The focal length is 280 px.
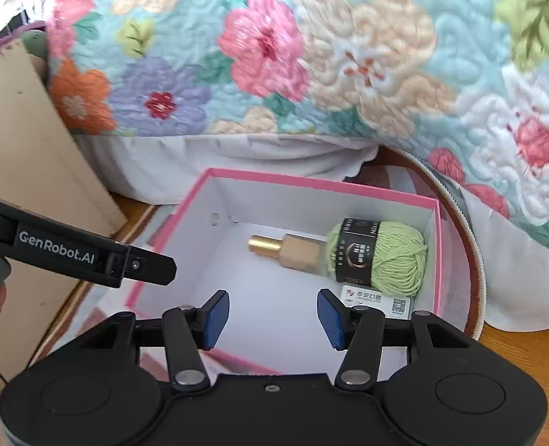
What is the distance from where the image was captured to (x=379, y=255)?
265mm

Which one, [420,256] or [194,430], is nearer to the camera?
[194,430]

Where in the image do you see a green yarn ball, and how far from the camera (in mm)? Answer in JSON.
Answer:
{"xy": [392, 260], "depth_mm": 260}

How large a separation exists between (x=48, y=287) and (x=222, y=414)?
460 mm

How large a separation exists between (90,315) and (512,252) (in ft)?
1.790

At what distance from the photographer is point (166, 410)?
0.044m

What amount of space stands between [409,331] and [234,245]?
334mm

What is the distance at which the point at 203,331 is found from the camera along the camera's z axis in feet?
0.293

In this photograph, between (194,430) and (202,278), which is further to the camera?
(202,278)

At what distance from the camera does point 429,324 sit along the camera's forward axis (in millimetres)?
77

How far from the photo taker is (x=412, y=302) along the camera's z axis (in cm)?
27.9

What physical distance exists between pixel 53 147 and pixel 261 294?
0.367 metres

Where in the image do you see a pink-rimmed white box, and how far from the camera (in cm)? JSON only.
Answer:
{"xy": [313, 185], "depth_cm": 30.5}

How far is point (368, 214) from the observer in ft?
0.992

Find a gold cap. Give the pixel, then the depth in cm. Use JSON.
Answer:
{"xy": [265, 245], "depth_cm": 35.9}

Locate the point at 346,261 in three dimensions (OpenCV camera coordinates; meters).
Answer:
(0.073, 0.038, 0.276)

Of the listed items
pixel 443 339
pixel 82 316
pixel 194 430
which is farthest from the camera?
pixel 82 316

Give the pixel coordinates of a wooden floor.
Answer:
(531, 352)

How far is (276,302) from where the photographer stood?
33.1cm

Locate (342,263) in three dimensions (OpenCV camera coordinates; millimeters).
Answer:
(69, 41, 278)

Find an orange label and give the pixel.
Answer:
(381, 302)

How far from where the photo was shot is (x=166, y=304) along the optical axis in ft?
0.998

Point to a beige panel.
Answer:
(31,142)
